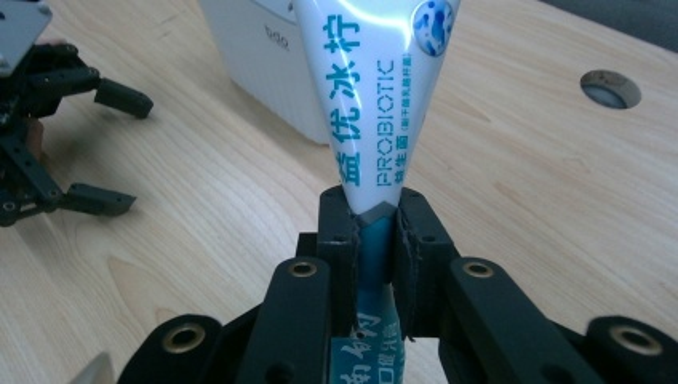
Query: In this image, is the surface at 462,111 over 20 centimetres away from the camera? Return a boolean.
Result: true
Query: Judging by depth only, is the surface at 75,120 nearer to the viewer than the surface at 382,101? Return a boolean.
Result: false
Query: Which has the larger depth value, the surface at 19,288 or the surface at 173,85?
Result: the surface at 173,85
